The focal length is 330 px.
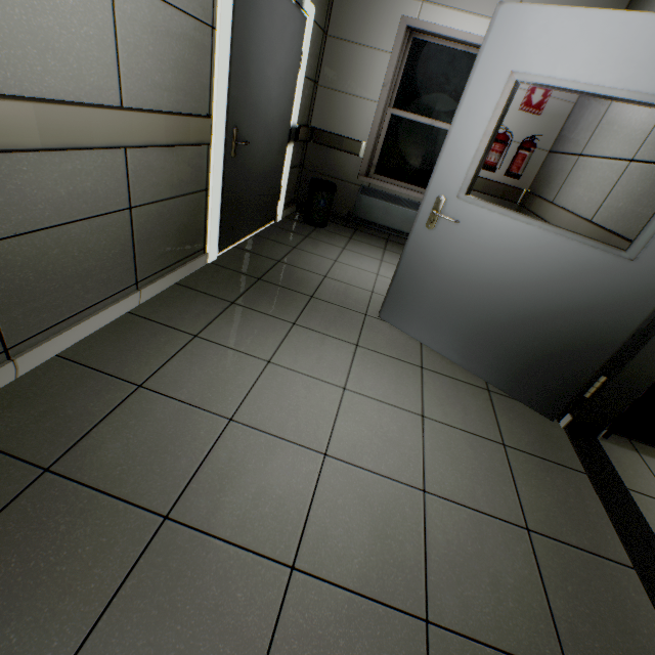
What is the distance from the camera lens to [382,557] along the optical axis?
4.20 ft

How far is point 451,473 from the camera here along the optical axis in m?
1.69

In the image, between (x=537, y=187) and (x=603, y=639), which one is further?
(x=537, y=187)

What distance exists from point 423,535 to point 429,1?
504cm

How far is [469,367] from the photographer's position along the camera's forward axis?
8.02 feet

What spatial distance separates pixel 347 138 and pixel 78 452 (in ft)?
14.8

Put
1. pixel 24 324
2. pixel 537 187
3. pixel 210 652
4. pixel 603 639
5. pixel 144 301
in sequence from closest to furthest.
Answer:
1. pixel 210 652
2. pixel 603 639
3. pixel 24 324
4. pixel 144 301
5. pixel 537 187

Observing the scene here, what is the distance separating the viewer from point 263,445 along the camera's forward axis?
156 centimetres

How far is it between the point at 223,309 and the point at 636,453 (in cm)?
299

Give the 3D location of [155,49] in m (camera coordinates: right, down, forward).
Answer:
(-0.89, -1.44, 1.70)

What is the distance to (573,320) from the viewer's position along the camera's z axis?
77.0 inches

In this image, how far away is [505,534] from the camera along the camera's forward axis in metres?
1.48

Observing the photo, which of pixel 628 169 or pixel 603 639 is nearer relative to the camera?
pixel 603 639

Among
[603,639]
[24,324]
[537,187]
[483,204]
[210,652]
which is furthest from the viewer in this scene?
[537,187]

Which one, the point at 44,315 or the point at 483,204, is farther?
the point at 483,204

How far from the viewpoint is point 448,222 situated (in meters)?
2.23

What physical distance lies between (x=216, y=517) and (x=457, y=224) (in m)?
2.14

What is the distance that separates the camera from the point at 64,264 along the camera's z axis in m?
1.61

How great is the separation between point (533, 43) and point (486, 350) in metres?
1.76

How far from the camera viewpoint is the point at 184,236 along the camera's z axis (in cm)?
250

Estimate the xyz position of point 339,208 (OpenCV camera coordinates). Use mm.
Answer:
(176, -1786, 4906)

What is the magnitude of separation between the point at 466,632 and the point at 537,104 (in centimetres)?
493

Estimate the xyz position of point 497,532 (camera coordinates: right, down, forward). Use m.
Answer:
(0.77, 0.93, 1.48)
